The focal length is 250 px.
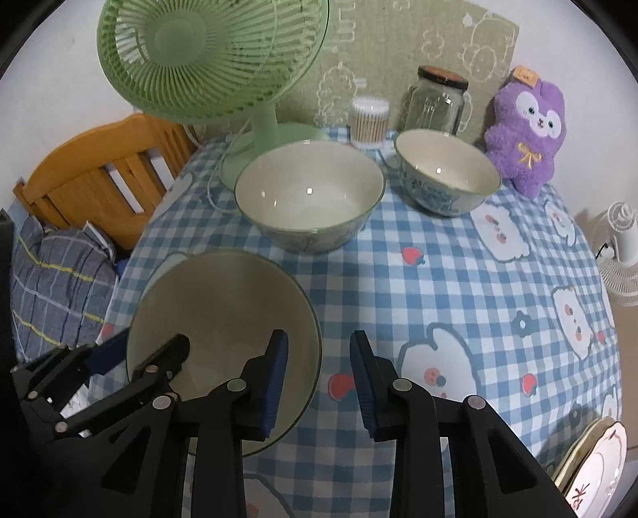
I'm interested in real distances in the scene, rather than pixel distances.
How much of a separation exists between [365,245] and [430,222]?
0.289 ft

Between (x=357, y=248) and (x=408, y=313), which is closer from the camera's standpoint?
(x=408, y=313)

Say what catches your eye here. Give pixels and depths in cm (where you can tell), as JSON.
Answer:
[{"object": "deeper cream ceramic bowl", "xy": [308, 198], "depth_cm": 25.3}, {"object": "smaller patterned bowl", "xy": [446, 179]}, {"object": "worktop", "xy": [441, 280], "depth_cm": 22.4}]

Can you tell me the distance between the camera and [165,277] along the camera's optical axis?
14.8 cm

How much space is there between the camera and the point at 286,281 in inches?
5.65

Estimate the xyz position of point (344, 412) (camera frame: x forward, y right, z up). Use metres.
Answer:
(0.162, 0.019, -0.116)

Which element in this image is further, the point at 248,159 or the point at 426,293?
the point at 248,159

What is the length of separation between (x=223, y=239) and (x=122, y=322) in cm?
15.2

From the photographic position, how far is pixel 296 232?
0.170m

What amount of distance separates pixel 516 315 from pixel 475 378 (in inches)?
3.51

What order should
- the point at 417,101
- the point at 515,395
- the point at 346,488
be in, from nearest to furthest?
1. the point at 346,488
2. the point at 515,395
3. the point at 417,101

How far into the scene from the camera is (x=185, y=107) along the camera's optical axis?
17.1 cm

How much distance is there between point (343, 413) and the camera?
0.162 meters

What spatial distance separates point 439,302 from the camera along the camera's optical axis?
0.211m

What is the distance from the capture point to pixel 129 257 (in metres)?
0.694

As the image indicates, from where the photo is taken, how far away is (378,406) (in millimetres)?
64

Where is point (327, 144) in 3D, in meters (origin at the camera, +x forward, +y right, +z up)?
(0.237, 0.009, 0.117)

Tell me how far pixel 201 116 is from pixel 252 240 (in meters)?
0.144
